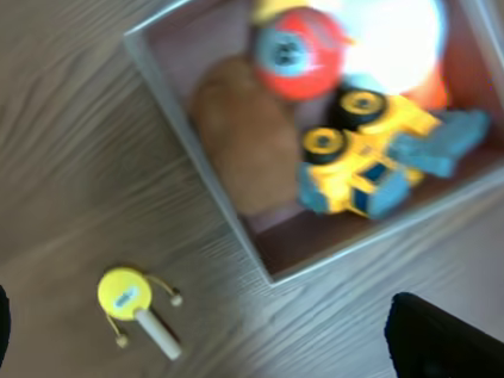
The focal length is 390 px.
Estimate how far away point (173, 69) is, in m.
0.319
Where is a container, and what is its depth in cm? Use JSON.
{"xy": [292, 239], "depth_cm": 30.7}
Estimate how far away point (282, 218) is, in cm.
34.5
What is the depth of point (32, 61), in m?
0.324
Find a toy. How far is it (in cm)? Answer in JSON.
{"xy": [123, 285], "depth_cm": 35.6}
